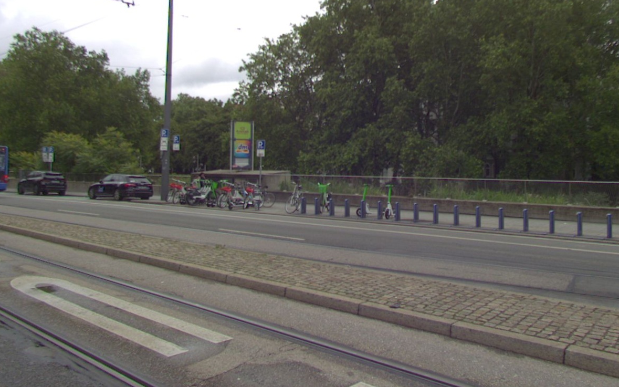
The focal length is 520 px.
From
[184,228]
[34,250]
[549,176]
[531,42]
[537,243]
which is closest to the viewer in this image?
[34,250]

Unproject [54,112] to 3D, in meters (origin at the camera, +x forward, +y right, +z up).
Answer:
(61.57, -29.73, 9.30)

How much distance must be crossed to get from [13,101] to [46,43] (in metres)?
7.81

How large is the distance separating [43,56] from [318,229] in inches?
2346

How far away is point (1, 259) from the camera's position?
8.45 m

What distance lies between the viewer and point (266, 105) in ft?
178

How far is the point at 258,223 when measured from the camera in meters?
15.5

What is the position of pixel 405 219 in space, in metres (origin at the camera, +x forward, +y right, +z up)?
(18.52, 3.41, -0.87)

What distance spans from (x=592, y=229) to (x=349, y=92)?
35.2 meters

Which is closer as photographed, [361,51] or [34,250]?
[34,250]

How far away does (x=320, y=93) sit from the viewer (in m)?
48.6

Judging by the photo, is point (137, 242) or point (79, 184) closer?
point (137, 242)

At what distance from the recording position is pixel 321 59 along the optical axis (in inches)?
2001

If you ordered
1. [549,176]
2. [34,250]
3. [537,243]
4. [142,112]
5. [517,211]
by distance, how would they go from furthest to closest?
[142,112]
[549,176]
[517,211]
[537,243]
[34,250]

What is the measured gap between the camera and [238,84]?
63432mm

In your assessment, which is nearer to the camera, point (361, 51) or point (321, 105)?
point (361, 51)

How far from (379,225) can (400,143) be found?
30334mm

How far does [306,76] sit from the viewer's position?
2242 inches

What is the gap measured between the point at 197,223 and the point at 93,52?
63150 millimetres

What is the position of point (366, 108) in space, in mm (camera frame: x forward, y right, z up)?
(49077, 5380, 7848)

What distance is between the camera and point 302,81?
183ft

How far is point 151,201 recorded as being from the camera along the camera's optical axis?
97.0ft

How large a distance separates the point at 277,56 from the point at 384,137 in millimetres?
18891
